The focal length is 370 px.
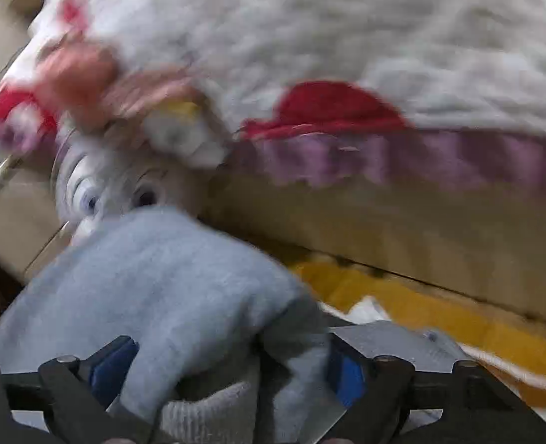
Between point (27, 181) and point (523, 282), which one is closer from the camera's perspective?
point (523, 282)

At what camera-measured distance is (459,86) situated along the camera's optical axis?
0.189m

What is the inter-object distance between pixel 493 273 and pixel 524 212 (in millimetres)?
92

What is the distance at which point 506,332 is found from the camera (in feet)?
0.960

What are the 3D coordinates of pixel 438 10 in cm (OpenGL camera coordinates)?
(9.3, 11.5, -16.2)

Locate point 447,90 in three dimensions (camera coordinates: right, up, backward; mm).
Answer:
(107, 81, -197)

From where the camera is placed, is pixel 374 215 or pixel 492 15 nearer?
pixel 492 15

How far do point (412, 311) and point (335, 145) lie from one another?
205 millimetres

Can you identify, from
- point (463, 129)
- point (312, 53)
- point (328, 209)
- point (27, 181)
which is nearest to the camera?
point (463, 129)

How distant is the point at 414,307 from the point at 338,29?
0.967ft

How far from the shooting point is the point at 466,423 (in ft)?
0.193

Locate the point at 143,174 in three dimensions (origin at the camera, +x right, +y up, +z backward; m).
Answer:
(-0.144, 0.055, -0.395)

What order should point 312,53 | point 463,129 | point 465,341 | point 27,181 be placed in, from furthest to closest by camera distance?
point 27,181, point 465,341, point 312,53, point 463,129

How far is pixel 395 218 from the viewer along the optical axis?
1.127ft

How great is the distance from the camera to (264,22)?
9.68 inches

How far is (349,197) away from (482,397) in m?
0.298

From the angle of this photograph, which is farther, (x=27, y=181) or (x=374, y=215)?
(x=27, y=181)

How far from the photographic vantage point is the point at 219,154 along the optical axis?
0.358 m

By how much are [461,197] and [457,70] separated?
0.377 feet

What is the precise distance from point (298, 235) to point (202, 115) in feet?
0.703

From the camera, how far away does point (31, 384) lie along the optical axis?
0.230ft

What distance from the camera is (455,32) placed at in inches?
6.52

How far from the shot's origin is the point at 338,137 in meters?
0.290
